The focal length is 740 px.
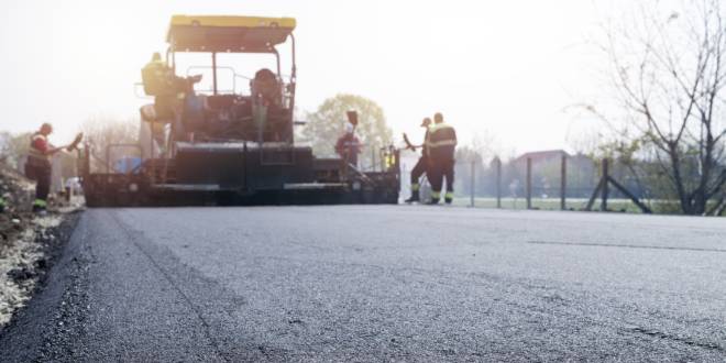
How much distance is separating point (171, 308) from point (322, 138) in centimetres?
3641

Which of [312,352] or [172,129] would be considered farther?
[172,129]

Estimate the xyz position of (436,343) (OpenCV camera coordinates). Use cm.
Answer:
(22, 49, 224)

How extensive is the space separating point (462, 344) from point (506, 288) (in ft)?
3.32

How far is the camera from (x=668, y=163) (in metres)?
13.6

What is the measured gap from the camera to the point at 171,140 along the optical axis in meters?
12.8

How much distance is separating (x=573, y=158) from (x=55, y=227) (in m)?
13.9

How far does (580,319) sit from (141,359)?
1453mm

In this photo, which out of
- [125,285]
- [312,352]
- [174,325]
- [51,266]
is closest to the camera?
[312,352]

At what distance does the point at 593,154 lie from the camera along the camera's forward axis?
15062mm

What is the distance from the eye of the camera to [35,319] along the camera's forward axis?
288 cm

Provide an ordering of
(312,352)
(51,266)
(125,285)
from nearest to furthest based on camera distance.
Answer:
(312,352), (125,285), (51,266)

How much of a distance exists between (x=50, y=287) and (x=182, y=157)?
27.0 ft

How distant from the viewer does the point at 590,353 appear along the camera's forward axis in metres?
2.10

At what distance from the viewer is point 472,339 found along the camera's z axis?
7.52ft

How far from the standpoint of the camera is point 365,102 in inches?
1731

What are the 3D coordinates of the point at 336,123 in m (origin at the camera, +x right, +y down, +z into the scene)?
(-1.50, -3.22, 41.00)

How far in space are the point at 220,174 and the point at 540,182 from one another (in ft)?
42.0

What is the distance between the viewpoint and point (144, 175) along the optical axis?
12.6 metres

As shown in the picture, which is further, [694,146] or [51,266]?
[694,146]

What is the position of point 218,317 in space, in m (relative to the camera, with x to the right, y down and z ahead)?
(-0.53, 0.49, 2.68)

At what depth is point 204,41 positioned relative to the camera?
12523mm

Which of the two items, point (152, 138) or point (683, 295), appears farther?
point (152, 138)
